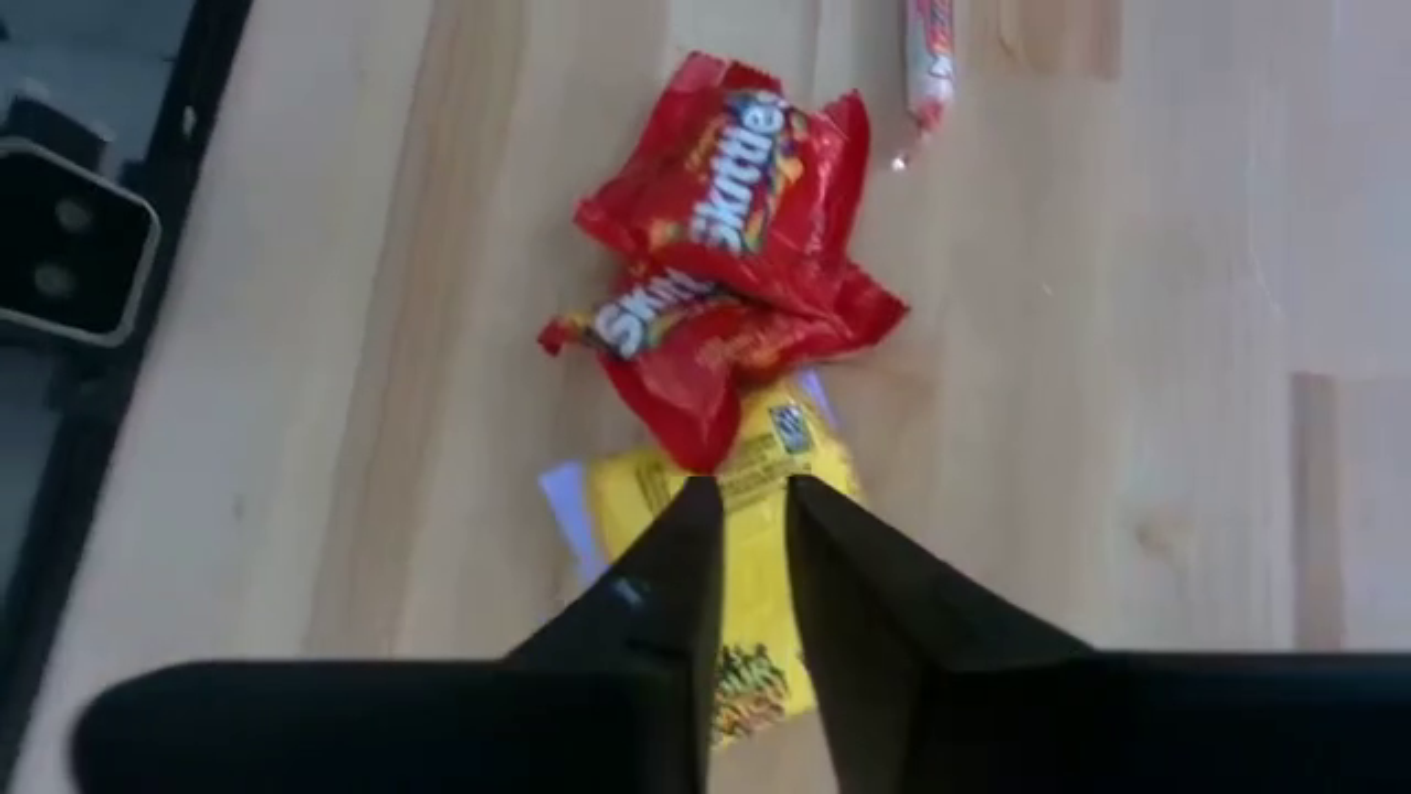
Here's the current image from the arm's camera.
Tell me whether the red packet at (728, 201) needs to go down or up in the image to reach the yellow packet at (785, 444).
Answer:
down
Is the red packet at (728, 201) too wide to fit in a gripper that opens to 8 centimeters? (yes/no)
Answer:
no
